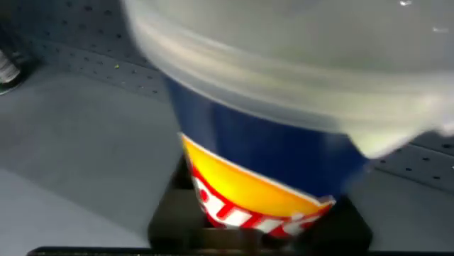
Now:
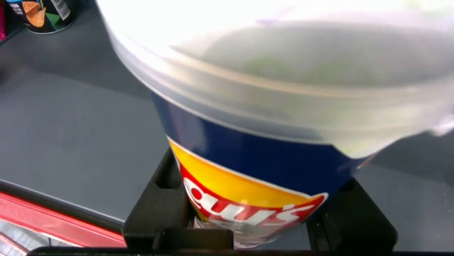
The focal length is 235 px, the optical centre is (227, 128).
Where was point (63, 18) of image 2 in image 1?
[8, 80]
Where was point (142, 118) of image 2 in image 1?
[46, 226]
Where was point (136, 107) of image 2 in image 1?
[45, 206]
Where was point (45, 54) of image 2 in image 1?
out of view
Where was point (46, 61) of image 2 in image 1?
out of view
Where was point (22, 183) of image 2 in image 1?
out of view
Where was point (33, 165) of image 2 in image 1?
out of view
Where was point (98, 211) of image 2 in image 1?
out of view
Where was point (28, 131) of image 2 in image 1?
out of view
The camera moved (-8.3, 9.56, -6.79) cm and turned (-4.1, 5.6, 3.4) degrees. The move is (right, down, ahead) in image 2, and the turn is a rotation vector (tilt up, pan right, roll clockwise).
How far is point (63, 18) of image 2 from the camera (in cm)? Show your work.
Same point in image 1: (8, 80)
Lens distortion: small
Without the rotation = (8, 80) rotated by (4.1, -5.6, -3.4) degrees = (-47, 72)
Shift in x = -47 - 63 = -110 px
Pixels from centre = -47 - 227 = -274 px
Depth = (focal length * move right - pixels from centre * move ahead) / shift = (235 * (-8.3) - (-274) * (-6.79)) / (-110) = (-1950.5 - 1860.46) / (-110) = -3810.96 / (-110) = 34.6 cm
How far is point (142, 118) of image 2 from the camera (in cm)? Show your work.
Same point in image 1: (46, 226)
Lens distortion: small
Without the rotation = (46, 226) rotated by (4.1, -5.6, -3.4) degrees = (19, 226)
Shift in x = 19 - 142 = -123 px
Pixels from centre = 19 - 227 = -208 px
Depth = (focal length * move right - pixels from centre * move ahead) / shift = (235 * (-8.3) - (-208) * (-6.79)) / (-123) = (-1950.5 - 1412.32) / (-123) = -3362.82 / (-123) = 27.3 cm
